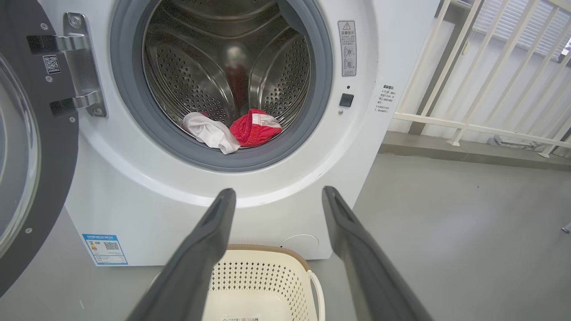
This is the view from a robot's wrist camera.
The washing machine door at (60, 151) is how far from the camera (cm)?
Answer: 25.9 cm
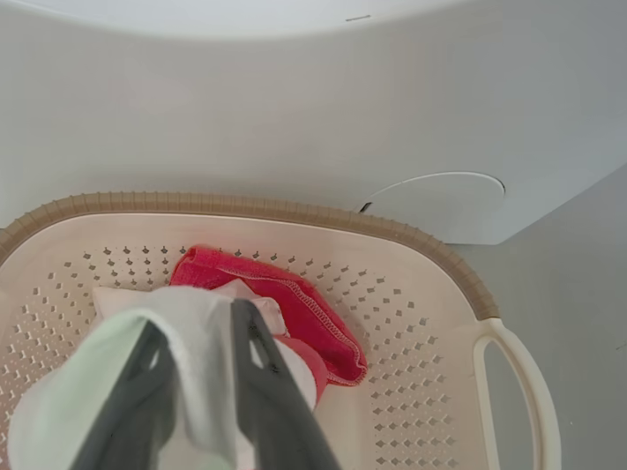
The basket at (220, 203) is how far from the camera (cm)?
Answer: 24.6 cm
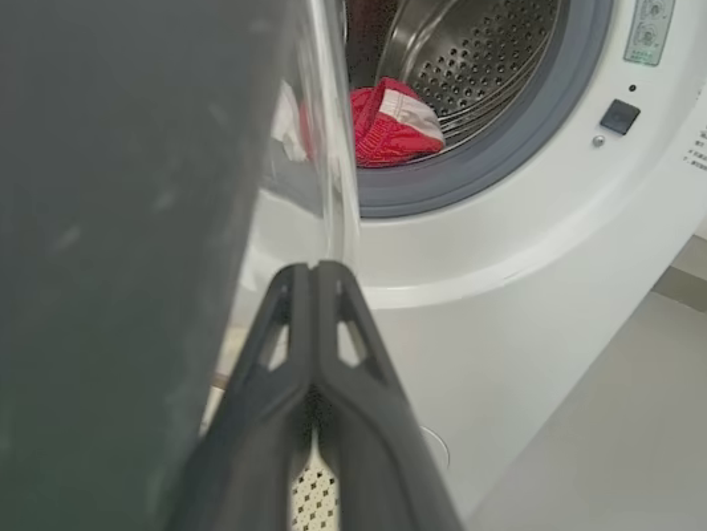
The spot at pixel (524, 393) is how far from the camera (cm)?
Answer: 56.1 cm
